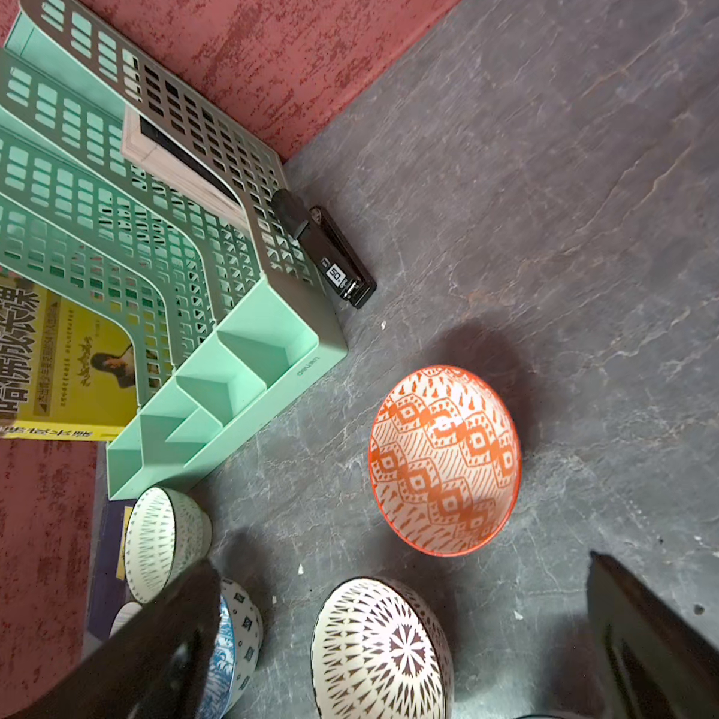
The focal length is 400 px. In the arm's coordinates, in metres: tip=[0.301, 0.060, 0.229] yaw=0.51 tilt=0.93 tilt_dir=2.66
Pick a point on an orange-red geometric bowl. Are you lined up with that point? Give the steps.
Orange-red geometric bowl: at (445, 462)
Going straight down, the gripper lands at: (594, 514)
Error right in the image ≈ -0.103 m
Error up in the image ≈ 0.031 m
Image right, in the arm's axes = (cos(yaw), sin(yaw)) = (cos(0.51), sin(0.51)) = (0.873, 0.488)
Image up, in the arm's axes = (-sin(yaw), cos(yaw)) = (-0.488, 0.873)
Move = error right × image right + error up × image up = -0.103 × (0.873, 0.488) + 0.031 × (-0.488, 0.873) = (-0.105, -0.023) m
New position = tip + move = (0.301, 0.060) + (-0.105, -0.023) = (0.196, 0.037) m
Length of the move = √((-0.105)² + (-0.023)²) = 0.107 m
Lined up (within 0.02 m)? 0.107 ≥ 0.02, so no
